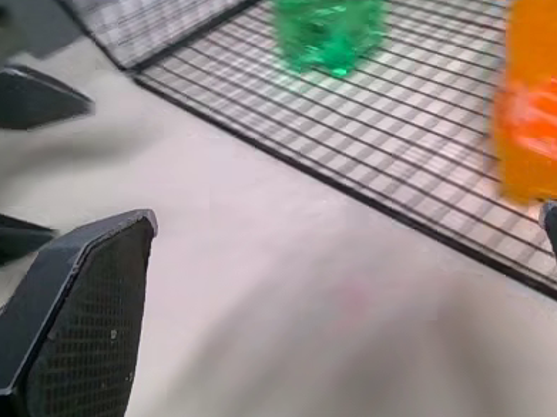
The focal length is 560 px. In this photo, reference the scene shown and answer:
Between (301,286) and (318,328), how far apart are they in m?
0.02

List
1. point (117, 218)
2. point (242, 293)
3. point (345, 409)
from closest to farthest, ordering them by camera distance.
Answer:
point (117, 218) < point (345, 409) < point (242, 293)

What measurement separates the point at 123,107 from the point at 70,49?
0.10 metres

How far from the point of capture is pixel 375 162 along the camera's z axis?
262 millimetres

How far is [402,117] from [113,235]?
222mm

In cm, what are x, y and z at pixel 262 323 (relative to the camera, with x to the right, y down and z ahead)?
(-0.6, 4.2, 20.6)

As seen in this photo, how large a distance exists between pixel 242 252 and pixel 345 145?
79 millimetres

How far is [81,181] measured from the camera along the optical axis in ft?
0.93

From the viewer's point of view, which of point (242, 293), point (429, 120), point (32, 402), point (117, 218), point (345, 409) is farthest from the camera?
point (429, 120)

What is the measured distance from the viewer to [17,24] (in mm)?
365

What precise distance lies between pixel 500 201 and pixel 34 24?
31.4cm

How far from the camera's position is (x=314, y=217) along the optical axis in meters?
0.24

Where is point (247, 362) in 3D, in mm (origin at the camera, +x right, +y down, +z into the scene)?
(-11, 53, 195)

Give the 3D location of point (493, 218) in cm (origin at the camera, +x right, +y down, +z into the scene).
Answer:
(8.7, 0.4, 22.4)

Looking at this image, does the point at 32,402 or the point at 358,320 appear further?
the point at 358,320

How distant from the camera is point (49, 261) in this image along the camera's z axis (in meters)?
0.08

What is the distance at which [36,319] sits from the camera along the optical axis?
2.62 inches

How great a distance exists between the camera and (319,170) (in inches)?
10.40

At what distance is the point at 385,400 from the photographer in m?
0.18

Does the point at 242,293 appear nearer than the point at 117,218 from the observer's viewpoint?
No

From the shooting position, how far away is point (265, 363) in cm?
19.4

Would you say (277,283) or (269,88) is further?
(269,88)

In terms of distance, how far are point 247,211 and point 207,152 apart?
52 mm
